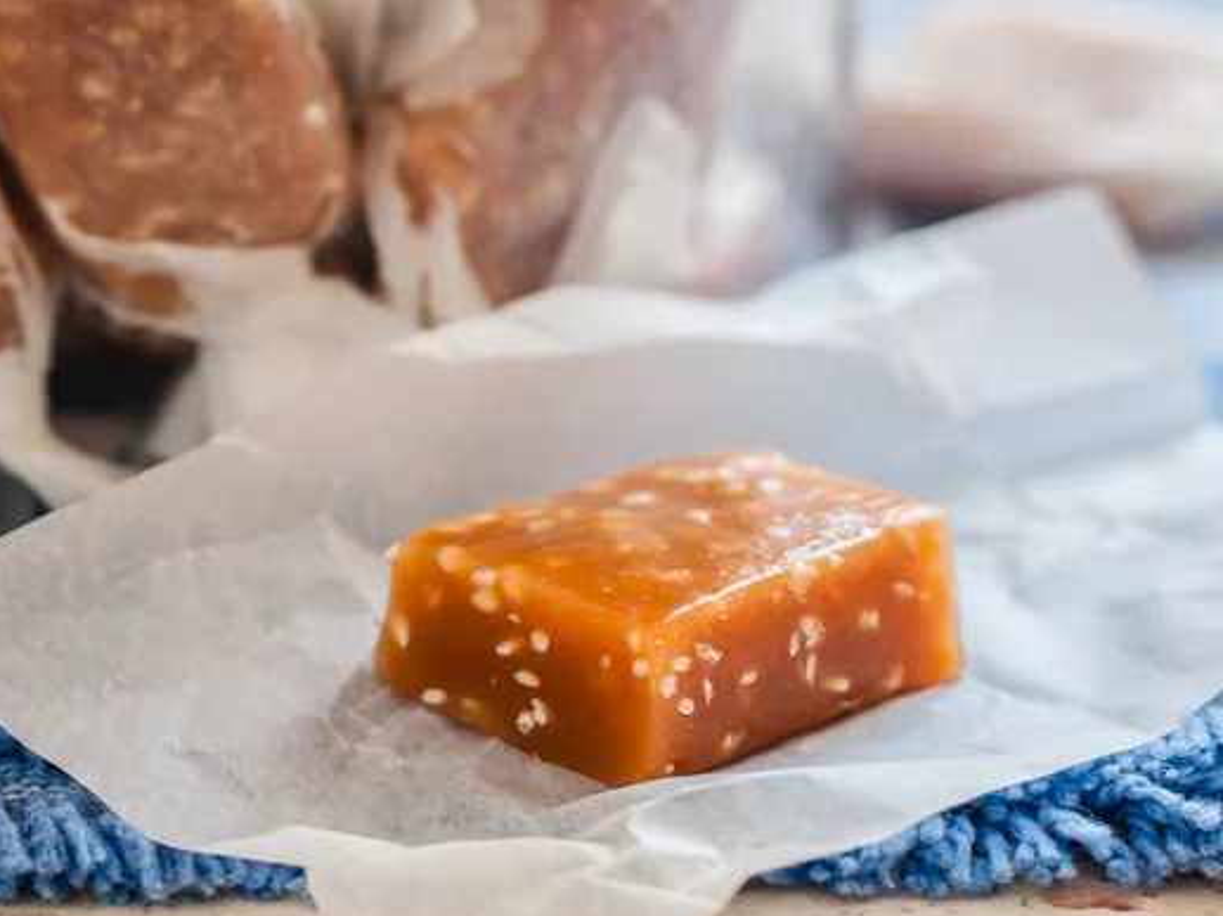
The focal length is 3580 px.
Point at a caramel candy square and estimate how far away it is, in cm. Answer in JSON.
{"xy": [675, 614], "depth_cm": 18.6}
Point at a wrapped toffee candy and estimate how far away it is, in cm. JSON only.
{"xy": [566, 65], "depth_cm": 22.1}
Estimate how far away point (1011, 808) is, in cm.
18.6
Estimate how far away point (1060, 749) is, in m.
0.190
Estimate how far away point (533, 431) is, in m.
0.226
